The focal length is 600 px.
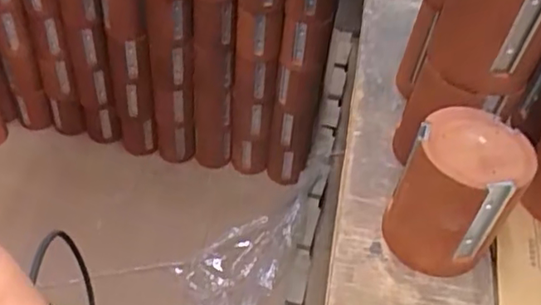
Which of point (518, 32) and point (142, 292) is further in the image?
point (142, 292)

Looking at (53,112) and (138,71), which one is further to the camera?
(53,112)

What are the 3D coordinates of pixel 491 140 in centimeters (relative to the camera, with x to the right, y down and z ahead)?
(14.7, -0.8, 40.5)

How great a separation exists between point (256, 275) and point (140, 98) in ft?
1.245

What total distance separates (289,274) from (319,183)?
8.61 inches

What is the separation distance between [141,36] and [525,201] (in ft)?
2.323

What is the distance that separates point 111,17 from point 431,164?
0.730m

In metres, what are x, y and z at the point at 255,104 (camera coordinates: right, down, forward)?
(-0.027, -0.083, 1.043)

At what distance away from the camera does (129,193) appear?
1.158 m

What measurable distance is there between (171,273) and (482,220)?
68.8cm

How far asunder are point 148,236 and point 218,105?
29.0cm

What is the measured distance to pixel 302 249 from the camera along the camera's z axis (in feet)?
3.518

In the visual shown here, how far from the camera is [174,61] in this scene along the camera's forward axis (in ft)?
3.292

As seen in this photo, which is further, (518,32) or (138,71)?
(138,71)

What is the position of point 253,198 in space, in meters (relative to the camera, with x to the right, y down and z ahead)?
(-0.033, 0.088, 1.156)

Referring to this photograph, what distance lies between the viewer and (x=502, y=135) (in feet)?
1.332

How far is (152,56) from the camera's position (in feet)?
3.386

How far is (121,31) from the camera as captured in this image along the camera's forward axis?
97.8 centimetres

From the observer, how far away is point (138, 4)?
3.118ft

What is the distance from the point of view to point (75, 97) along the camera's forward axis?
1.117 metres

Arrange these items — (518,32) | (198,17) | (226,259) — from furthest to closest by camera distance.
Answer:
(226,259)
(198,17)
(518,32)

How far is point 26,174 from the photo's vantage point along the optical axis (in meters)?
1.174

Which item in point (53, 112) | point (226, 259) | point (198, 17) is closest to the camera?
point (198, 17)
